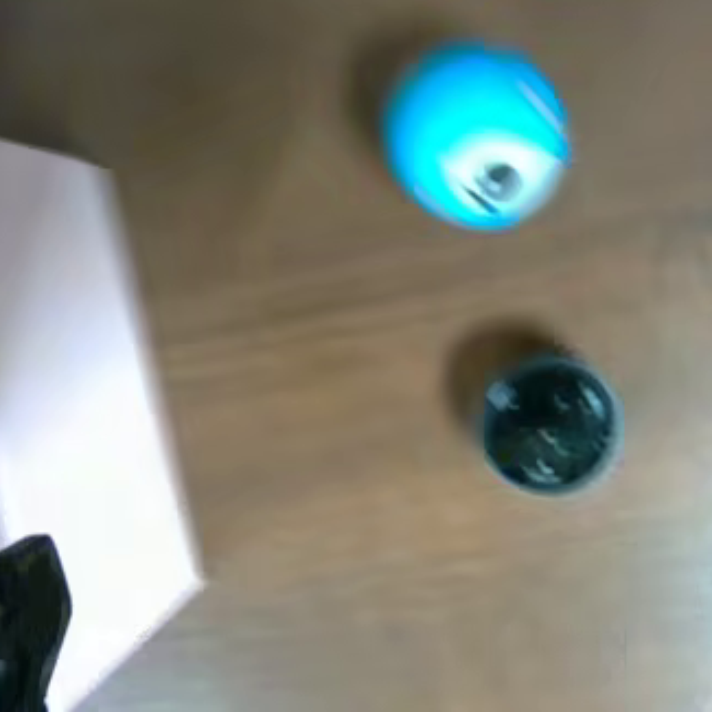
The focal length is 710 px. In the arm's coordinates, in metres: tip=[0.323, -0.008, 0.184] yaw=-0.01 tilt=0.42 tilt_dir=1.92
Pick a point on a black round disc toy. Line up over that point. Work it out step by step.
Black round disc toy: at (553, 415)
Going straight down, the gripper lands at: (483, 395)
Gap right in the image: about 0.026 m
Gap up in the image: about -0.007 m
Image right, in the arm's axes = (cos(yaw), sin(yaw)) = (cos(-0.01), sin(-0.01)) = (1.000, -0.010)
Image up, in the arm's axes = (-sin(yaw), cos(yaw)) = (0.010, 1.000)
Move = gap right * image right + gap up * image up = 0.026 * (1.000, -0.010) + (-0.007) * (0.010, 1.000) = (0.026, -0.007) m
Target = tip + move = (0.323, -0.008) + (0.026, -0.007) = (0.349, -0.015) m
Distance to move = sqrt(0.026^2 + (-0.007)^2) = 0.027 m
Lined up before moving (within 0.02 m)? 0.027 >= 0.02, so no
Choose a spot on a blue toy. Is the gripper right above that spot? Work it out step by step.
Blue toy: at (474, 112)
Going straight down, the gripper lands at: (483, 395)
Gap right in the image: about -0.001 m
Gap up in the image: about 0.094 m
Image right, in the arm's axes = (cos(yaw), sin(yaw)) = (cos(-0.01), sin(-0.01)) = (1.000, -0.010)
Image up, in the arm's axes = (-sin(yaw), cos(yaw)) = (0.010, 1.000)
Move = gap right * image right + gap up * image up = -0.001 * (1.000, -0.010) + 0.094 * (0.010, 1.000) = (0.000, 0.094) m
Target = tip + move = (0.323, -0.008) + (0.000, 0.094) = (0.323, 0.086) m
Distance to move = sqrt(0.000^2 + 0.094^2) = 0.094 m
Lined up (within 0.02 m)? 0.094 >= 0.02, so no
